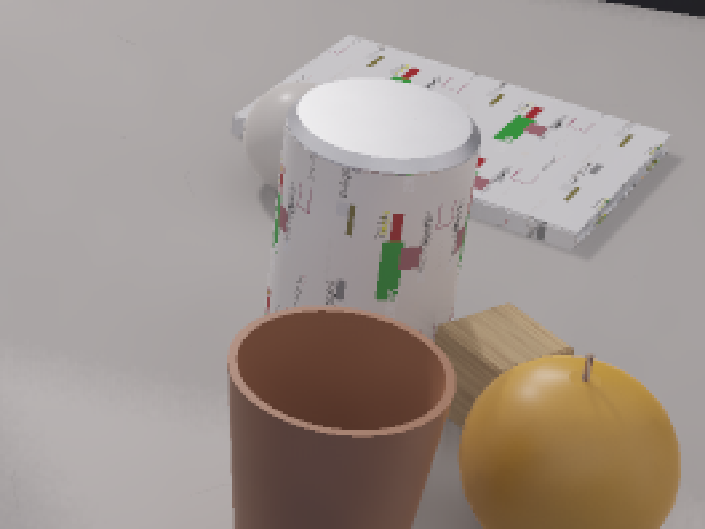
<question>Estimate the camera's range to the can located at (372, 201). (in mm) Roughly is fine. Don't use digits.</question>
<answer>Seven hundred twenty-seven millimetres.</answer>
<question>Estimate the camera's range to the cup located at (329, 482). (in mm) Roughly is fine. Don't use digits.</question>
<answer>Six hundred nine millimetres.</answer>
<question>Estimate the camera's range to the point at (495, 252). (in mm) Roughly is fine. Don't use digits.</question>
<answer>Eight hundred ninety-two millimetres.</answer>
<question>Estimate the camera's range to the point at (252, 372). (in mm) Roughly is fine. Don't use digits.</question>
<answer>Six hundred forty-eight millimetres.</answer>
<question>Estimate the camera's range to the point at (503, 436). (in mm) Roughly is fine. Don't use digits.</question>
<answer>Six hundred seventy-seven millimetres.</answer>
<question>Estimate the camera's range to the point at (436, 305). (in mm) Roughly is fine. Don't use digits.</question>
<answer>Seven hundred sixty-four millimetres.</answer>
